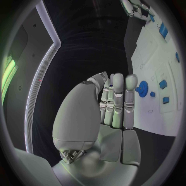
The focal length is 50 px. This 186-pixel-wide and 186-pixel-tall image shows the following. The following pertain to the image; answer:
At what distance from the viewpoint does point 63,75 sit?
0.850 metres

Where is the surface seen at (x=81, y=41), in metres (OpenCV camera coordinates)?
(-0.290, -0.956, 0.961)

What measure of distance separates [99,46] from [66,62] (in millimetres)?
694

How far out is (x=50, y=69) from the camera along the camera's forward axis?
1.036 metres

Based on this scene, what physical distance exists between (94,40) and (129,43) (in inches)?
30.70

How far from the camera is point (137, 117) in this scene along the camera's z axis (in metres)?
0.214

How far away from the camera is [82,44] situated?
93.4cm

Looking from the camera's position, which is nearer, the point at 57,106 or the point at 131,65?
the point at 131,65

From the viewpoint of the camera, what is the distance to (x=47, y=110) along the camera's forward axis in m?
0.757

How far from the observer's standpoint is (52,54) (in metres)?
1.157

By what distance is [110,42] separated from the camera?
0.776 meters

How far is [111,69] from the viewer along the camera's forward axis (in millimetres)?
672

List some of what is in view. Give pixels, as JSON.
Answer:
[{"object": "gear", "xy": [143, 88]}]

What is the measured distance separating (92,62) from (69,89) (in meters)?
0.475

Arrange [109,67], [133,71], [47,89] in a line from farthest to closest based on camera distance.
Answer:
[47,89] > [109,67] > [133,71]

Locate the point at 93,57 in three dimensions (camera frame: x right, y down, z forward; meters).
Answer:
(-0.011, -0.465, 0.787)

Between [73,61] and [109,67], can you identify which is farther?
[73,61]

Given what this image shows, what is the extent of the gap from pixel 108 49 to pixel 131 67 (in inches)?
23.55
